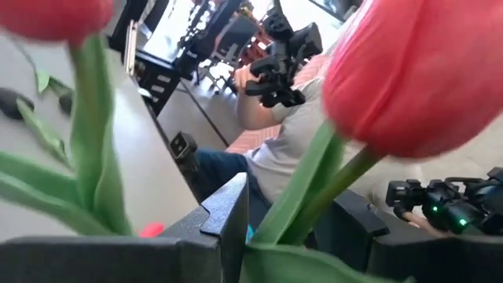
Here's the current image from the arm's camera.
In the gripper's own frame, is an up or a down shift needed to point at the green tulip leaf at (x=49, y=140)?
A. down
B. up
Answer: A.
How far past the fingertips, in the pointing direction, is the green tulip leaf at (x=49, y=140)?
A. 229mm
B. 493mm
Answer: A.
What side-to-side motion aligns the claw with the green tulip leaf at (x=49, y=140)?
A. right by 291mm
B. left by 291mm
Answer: B.
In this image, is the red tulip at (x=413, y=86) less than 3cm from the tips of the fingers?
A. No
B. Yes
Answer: A.
